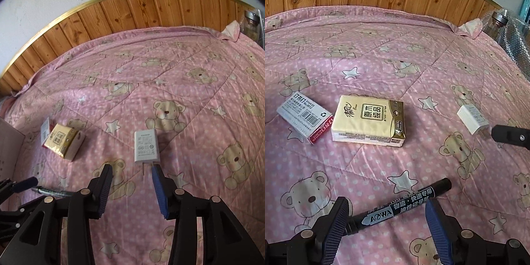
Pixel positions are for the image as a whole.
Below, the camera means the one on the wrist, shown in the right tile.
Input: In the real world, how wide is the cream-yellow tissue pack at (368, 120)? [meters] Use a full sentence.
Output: The cream-yellow tissue pack at (368, 120) measures 0.072 m across.
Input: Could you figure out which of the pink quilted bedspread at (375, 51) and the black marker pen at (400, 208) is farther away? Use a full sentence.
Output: Checking the pink quilted bedspread at (375, 51) against the black marker pen at (400, 208), the farther from the camera turns out to be the pink quilted bedspread.
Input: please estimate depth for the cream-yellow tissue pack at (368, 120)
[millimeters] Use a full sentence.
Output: From the viewpoint of this photo, the cream-yellow tissue pack at (368, 120) is 167 mm away.
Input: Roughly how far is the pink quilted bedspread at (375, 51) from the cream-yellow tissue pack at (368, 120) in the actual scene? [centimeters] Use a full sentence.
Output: In the real scene, the pink quilted bedspread at (375, 51) and the cream-yellow tissue pack at (368, 120) are separated by 21.1 cm, point to point.
